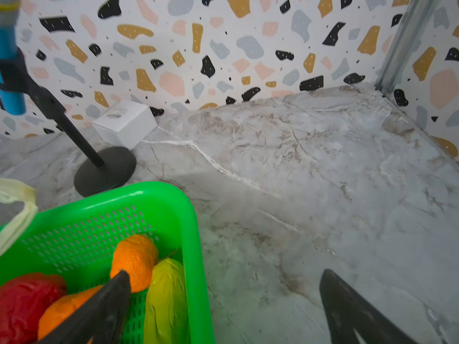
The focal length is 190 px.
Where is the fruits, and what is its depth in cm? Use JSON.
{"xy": [133, 261], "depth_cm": 21.0}
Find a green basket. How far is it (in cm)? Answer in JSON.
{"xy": [190, 226], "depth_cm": 18.1}
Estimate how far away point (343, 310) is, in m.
0.077
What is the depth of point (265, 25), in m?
0.386
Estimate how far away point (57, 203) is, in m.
0.355
